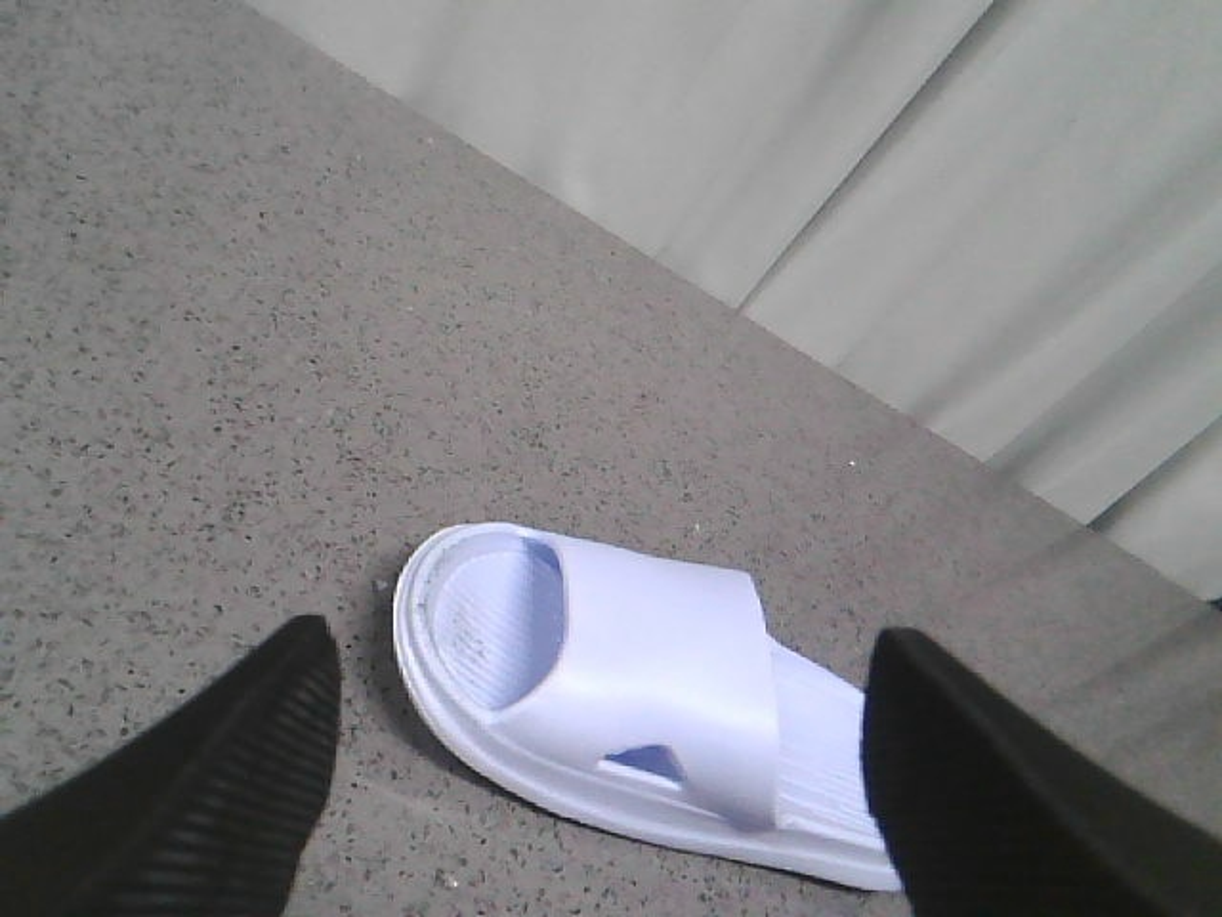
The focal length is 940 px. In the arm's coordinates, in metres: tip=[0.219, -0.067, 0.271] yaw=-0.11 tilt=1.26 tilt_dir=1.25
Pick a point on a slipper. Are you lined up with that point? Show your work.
Slipper: at (613, 682)
Where the gripper would land if lowered vertically: below the image
Offset right in the image ≈ 0.088 m
Offset up in the image ≈ 0.098 m
Image right, in the arm's axes = (cos(yaw), sin(yaw)) = (cos(-0.11), sin(-0.11)) = (0.994, -0.110)
Image up, in the arm's axes = (-sin(yaw), cos(yaw)) = (0.110, 0.994)
Move = offset right · image right + offset up · image up = 0.088 · (0.994, -0.110) + 0.098 · (0.110, 0.994) = (0.098, 0.088) m
Goal = tip + move = (0.219, -0.067) + (0.098, 0.088) = (0.317, 0.021) m
Distance to move = √(0.098² + 0.088²) = 0.132 m
Lined up (within 0.02 m)? 0.132 ≥ 0.02, so no
